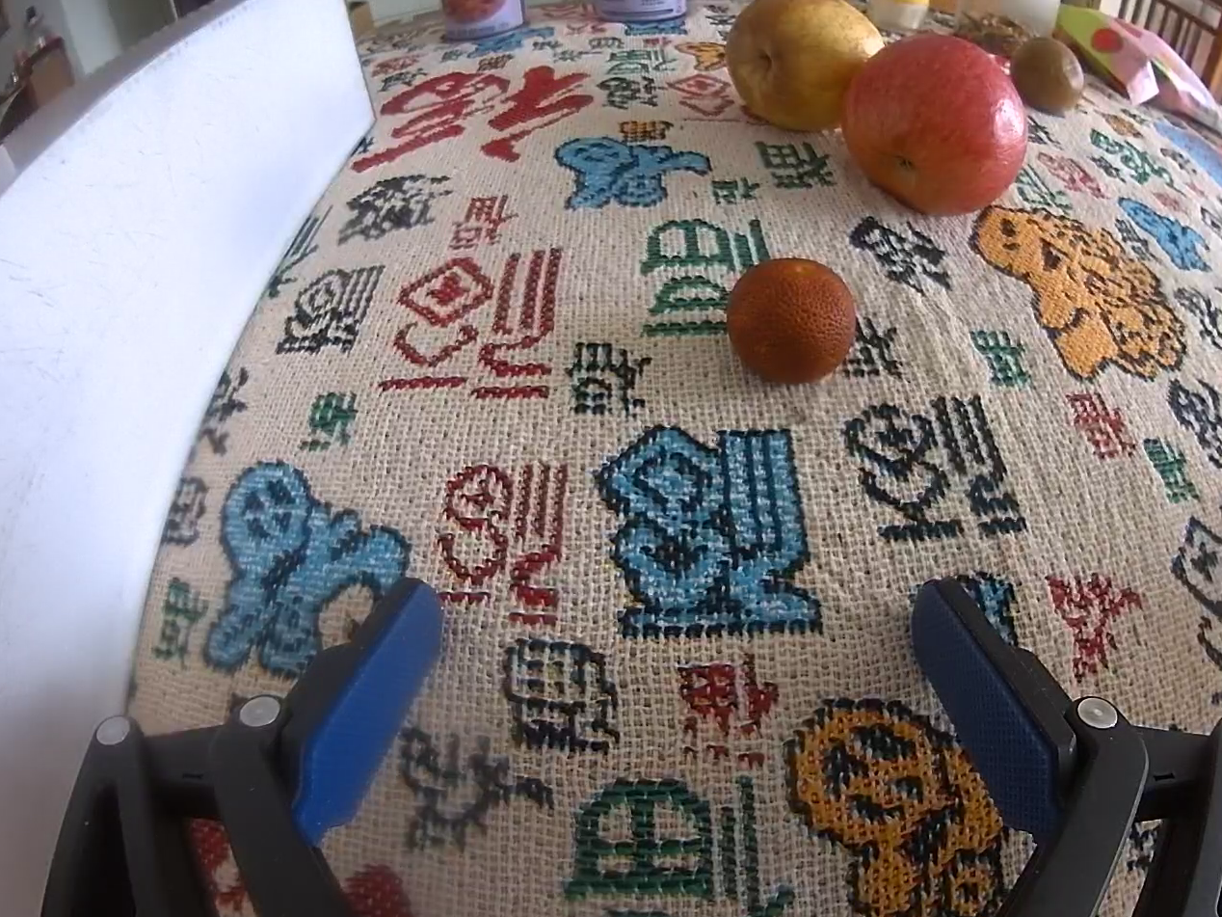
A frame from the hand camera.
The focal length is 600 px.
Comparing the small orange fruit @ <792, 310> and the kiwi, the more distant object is the kiwi.
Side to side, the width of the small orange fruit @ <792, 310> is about 3.0 cm.
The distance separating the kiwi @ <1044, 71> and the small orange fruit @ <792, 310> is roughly 29.1 cm.
